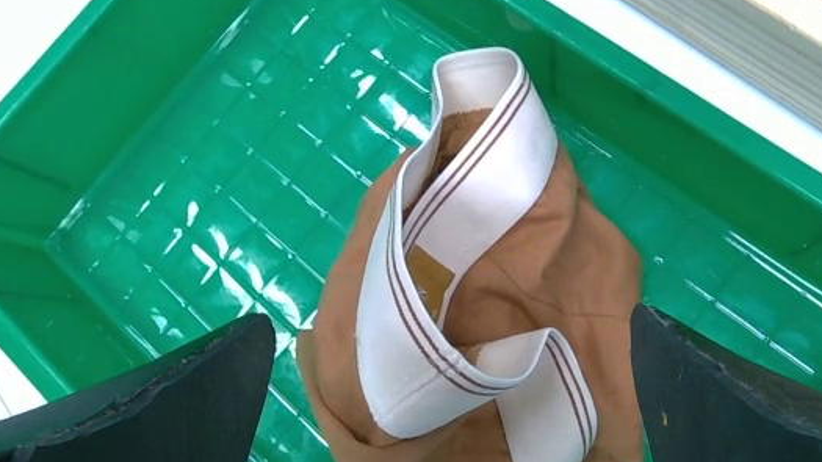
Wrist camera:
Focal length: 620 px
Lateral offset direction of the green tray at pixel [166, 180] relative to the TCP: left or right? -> left
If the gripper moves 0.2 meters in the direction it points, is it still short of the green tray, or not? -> no
